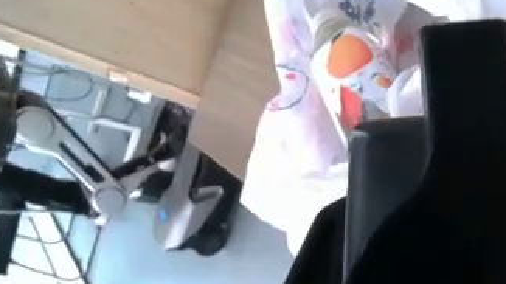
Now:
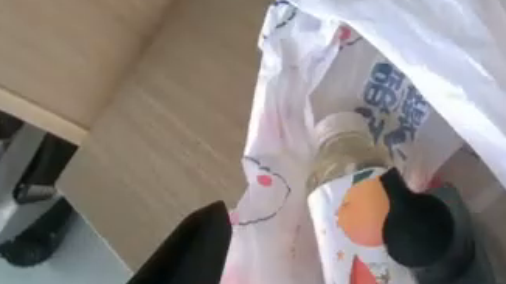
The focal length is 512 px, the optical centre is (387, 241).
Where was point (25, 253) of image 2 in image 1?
[207, 242]
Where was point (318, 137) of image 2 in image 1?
[314, 28]
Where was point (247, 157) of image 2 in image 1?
[278, 65]
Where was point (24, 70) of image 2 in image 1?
[151, 59]
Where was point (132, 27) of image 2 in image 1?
[212, 10]
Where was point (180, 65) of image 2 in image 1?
[246, 26]
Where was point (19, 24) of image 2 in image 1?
[141, 26]
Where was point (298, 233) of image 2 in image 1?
[317, 101]
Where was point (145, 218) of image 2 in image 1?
[239, 137]
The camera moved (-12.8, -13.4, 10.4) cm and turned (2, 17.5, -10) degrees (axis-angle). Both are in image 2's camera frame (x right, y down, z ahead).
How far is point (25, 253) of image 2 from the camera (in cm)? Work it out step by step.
In image 1: (207, 242)
Lens distortion: small
With the camera's turn undone = (207, 242) rotated by (-2, -17.5, 10) degrees = (6, 210)
Shift in y = 210 − 253 = -43 px
Pixels from centre = 210 − 241 = -31 px
Depth = (focal length × move down − pixels from centre × move ahead) / shift = (512 × (-13.4) − (-31) × 10.4) / (-43) = (-6860.8 − (-322.4)) / (-43) = -6538.4 / (-43) = 152.1 cm
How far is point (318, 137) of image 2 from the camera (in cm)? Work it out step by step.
In image 1: (314, 28)
Lens distortion: small
With the camera's turn undone = (314, 28) rotated by (-2, -17.5, 10) degrees = (186, 8)
Shift in x = 186 − 318 = -132 px
Pixels from centre = 186 − 387 = -201 px
Depth = (focal length × move right − pixels from centre × move ahead) / shift = (512 × (-12.8) − (-201) × 10.4) / (-132) = (-6553.6 − (-2090.4)) / (-132) = -4463.2 / (-132) = 33.8 cm
